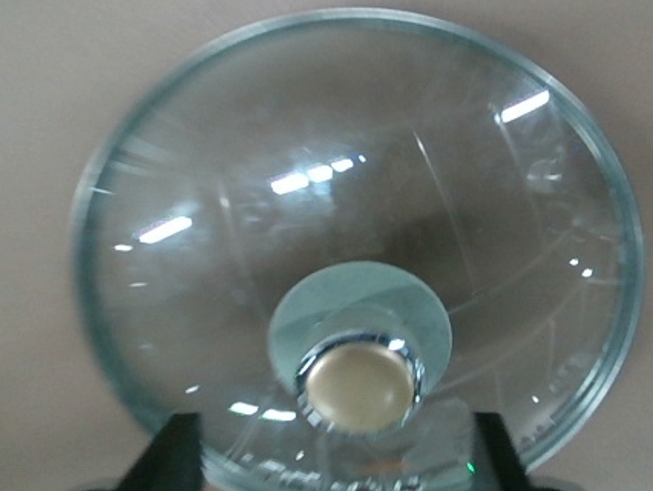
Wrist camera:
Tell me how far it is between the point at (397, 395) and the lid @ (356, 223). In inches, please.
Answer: ~3.0 inches
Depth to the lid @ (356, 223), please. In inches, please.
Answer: ~10.0 inches
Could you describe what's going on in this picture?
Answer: A round, see-through glass lid with a shiny knob sits over a plain beige-brown surface. Bright lights reflect off the glass, and two dark gripper fingers reach in from the bottom edge. The image is a little blurry.
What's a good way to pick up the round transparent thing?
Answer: Grip it firmly by its central knob and lift gently, since it looks like glass and could break.
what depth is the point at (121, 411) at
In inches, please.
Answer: ~12.0 inches
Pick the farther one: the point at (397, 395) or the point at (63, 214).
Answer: The point at (63, 214)
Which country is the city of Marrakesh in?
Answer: Marrakesh is in Morocco.
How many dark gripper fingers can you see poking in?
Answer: Two
